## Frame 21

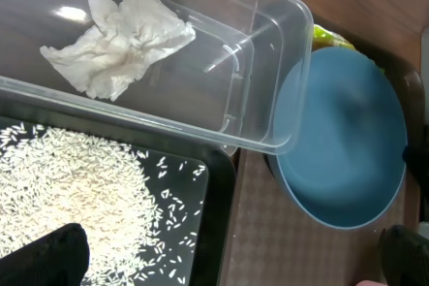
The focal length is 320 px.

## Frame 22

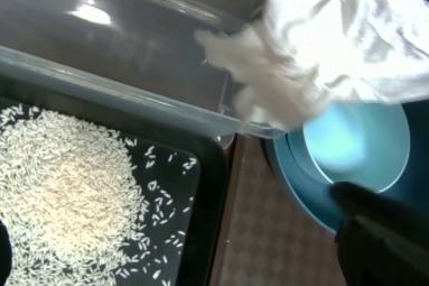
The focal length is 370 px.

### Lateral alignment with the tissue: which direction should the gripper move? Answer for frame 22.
right

